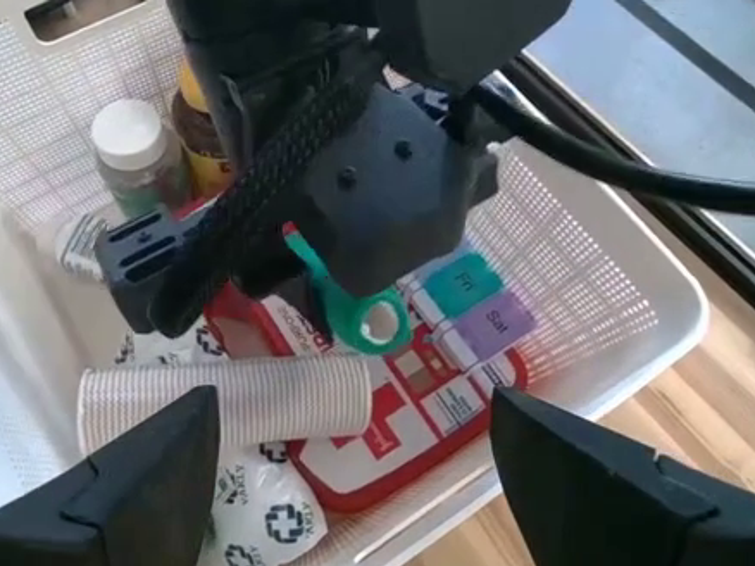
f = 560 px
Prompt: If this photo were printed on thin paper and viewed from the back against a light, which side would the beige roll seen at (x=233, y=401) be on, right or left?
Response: right

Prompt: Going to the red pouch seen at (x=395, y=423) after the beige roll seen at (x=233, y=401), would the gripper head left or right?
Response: right

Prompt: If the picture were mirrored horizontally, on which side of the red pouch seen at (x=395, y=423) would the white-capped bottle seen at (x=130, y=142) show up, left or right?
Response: right

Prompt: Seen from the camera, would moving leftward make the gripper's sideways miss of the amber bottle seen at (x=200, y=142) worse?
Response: no

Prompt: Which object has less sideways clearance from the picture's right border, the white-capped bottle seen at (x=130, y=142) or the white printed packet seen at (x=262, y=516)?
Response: the white printed packet

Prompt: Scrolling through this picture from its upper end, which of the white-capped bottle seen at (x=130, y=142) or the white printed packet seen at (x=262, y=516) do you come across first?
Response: the white-capped bottle

